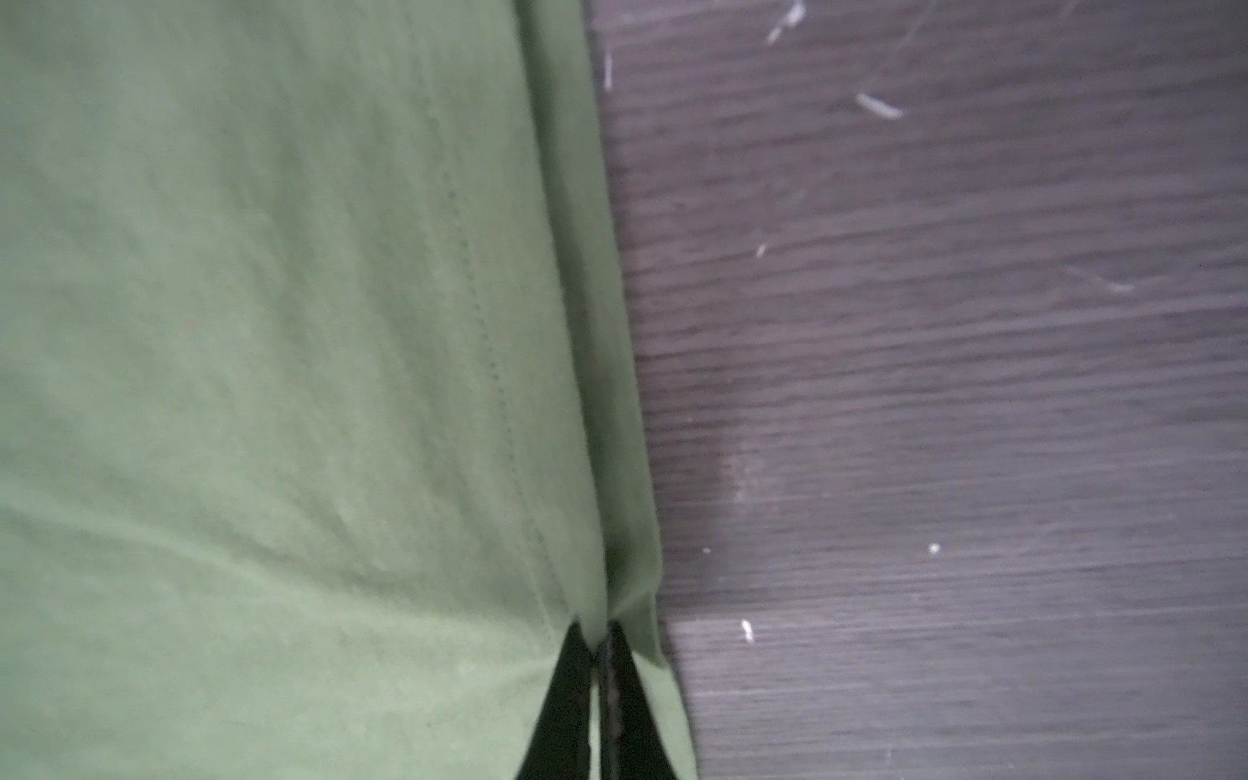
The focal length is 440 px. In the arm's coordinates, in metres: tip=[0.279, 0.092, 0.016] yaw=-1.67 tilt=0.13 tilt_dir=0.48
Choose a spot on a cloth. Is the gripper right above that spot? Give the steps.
Cloth: at (327, 502)
Going straight down, the gripper lands at: (599, 618)
Offset right in the picture ≈ -0.050 m
Offset up in the picture ≈ 0.034 m
Picture right, in the arm's axes = (cos(yaw), sin(yaw)) = (cos(-1.67), sin(-1.67)) = (-0.099, -0.995)
Picture up, in the arm's axes = (-sin(yaw), cos(yaw)) = (0.995, -0.099)
Move = offset right · picture right + offset up · picture up = -0.050 · (-0.099, -0.995) + 0.034 · (0.995, -0.099) = (0.039, 0.046) m
New position = tip + move = (0.279, 0.092) + (0.039, 0.046) = (0.318, 0.138) m
Distance to move = √(0.039² + 0.046²) = 0.060 m
Lined up (within 0.02 m)? 0.060 ≥ 0.02, so no
